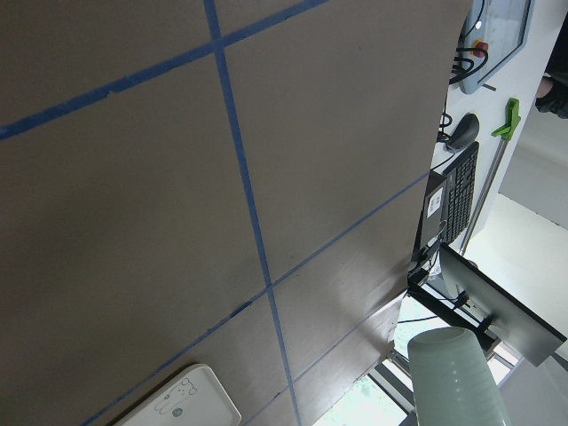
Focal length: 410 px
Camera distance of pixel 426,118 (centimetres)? I'd say 68.4 centimetres.
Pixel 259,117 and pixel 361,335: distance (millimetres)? approx 795 millimetres
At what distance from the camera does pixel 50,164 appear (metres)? Somewhere near 0.331 metres.
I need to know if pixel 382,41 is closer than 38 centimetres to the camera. no
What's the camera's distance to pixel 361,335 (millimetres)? Approximately 1081 millimetres.
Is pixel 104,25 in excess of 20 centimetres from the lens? yes
